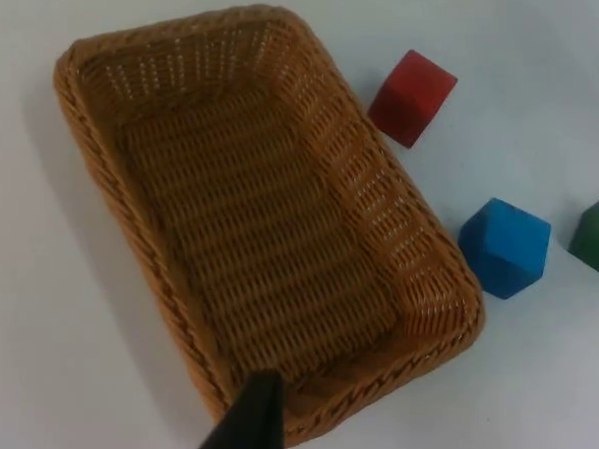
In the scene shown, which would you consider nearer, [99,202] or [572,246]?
[99,202]

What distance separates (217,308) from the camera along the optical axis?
1.361 feet

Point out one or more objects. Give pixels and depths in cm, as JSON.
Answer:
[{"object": "red cube", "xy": [413, 98], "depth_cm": 49.5}]

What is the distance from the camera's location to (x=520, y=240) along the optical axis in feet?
1.501

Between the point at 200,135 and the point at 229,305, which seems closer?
the point at 229,305

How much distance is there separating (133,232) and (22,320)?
0.314 ft

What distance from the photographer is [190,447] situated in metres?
0.381

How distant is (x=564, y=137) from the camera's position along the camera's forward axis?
23.26 inches

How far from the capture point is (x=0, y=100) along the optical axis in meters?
0.457

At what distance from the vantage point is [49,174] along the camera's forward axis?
0.440m

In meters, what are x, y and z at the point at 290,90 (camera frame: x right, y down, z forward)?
(-0.007, -0.105, 0.495)

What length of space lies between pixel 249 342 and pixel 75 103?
0.617 feet

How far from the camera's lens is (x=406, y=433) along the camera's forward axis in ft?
1.376

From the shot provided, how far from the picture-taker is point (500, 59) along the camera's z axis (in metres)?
0.619

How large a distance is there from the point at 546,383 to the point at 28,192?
0.396 meters

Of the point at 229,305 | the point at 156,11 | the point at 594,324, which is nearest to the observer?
the point at 229,305

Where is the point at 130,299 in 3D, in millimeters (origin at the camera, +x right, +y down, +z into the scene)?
(-112, 50, 413)

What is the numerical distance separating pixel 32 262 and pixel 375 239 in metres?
0.235
